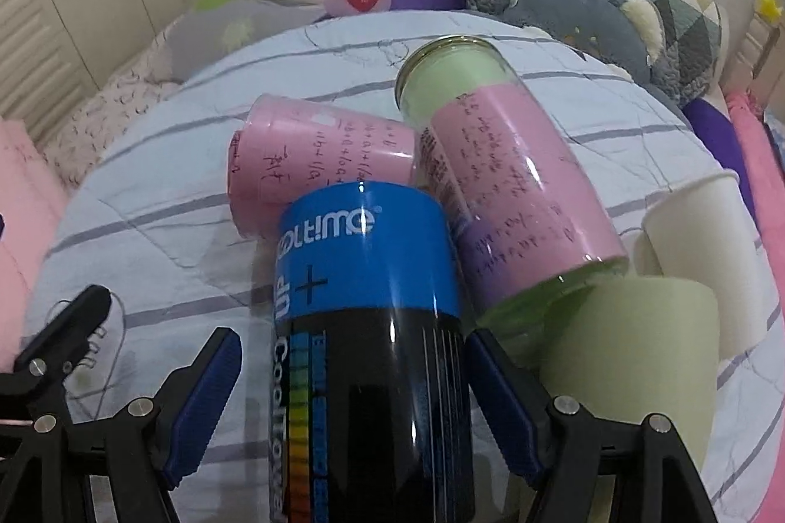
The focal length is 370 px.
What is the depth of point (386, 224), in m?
0.11
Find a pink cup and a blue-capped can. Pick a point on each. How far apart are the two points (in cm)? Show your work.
Pink cup: at (292, 149), depth ≈ 13.0 cm
Blue-capped can: at (371, 412), depth ≈ 8.3 cm
Gap in the image plane ≈ 8.1 cm
Depth gap = 13.0 - 8.3 = 4.7 cm
Total distance = sqrt(gap in the image plane^2 + depth gap^2) = sqrt(8.1^2 + 4.7^2) = 9.4 cm
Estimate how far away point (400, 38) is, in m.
0.27
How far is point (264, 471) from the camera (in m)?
0.12
